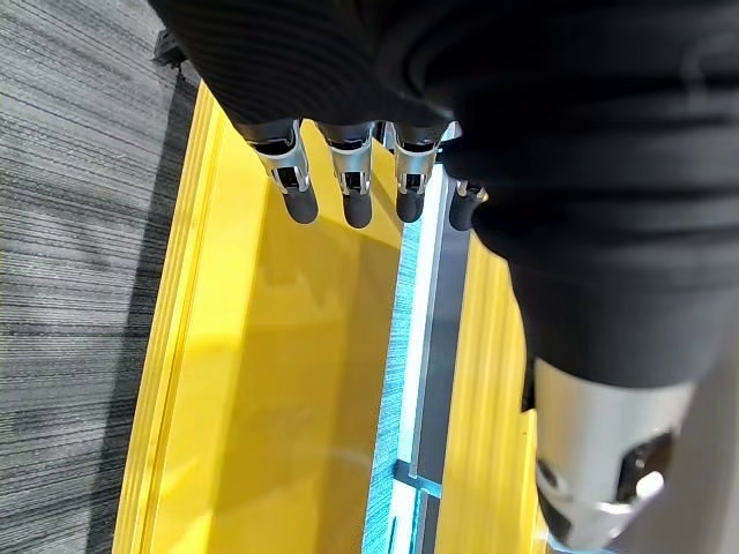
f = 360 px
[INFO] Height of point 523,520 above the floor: 18.6 inches.
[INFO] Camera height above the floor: 19.7 inches.
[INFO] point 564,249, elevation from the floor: 19.5 inches.
